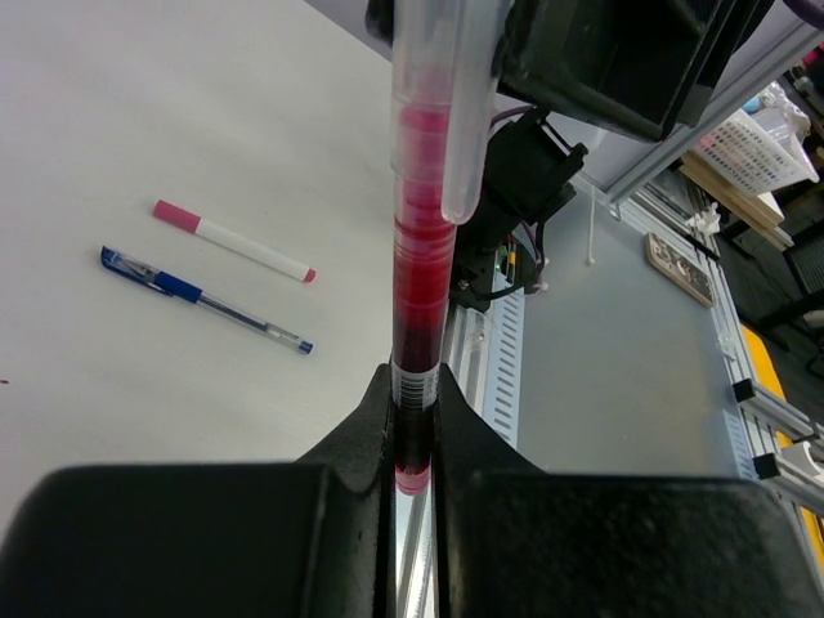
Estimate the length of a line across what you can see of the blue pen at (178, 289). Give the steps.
True size ≈ 14.8 cm
Edges: (100, 255), (312, 348)
Size in the image = √((312 − 100)² + (348 − 255)²) = 232 px
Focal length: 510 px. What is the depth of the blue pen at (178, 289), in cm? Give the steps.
Distance = focal length × true size / size in the image = 510 × 14.8 / 232 = 32.5 cm
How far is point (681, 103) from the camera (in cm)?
11.1
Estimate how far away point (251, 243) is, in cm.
38.3
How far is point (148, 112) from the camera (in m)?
0.401
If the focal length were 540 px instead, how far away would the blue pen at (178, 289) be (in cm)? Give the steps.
Distance = focal length × true size / size in the image = 540 × 14.8 / 232 = 34.4 cm
